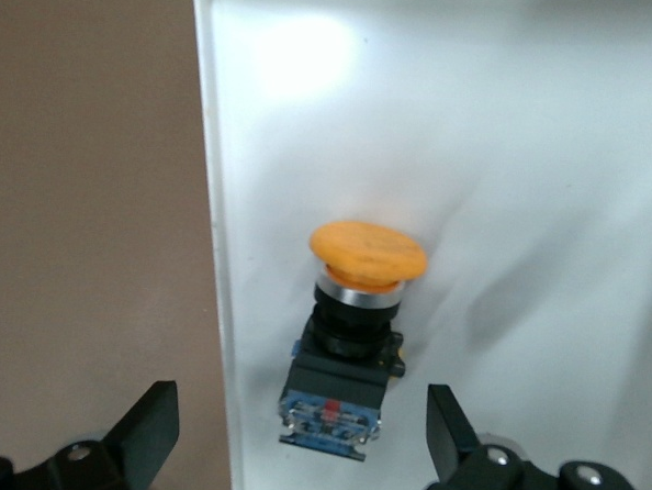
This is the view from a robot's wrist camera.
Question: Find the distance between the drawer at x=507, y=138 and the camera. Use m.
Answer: 0.142

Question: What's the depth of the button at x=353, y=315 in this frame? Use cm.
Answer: 15.0

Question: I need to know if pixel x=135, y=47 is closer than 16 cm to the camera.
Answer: No.

